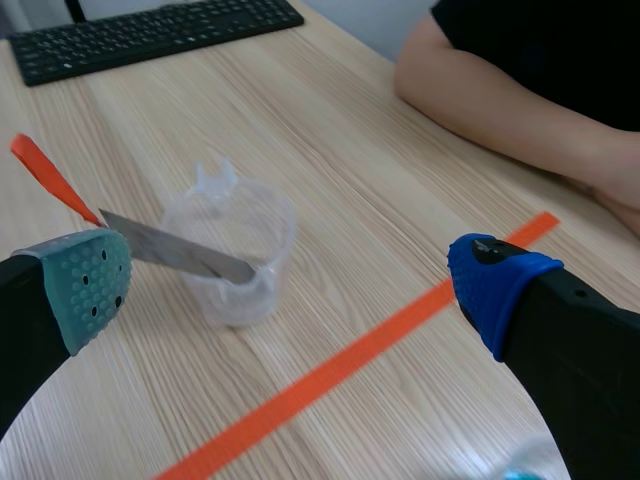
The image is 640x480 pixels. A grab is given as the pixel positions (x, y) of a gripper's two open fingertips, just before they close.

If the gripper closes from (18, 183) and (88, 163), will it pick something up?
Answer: Yes

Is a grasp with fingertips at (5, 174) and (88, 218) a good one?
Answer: Yes

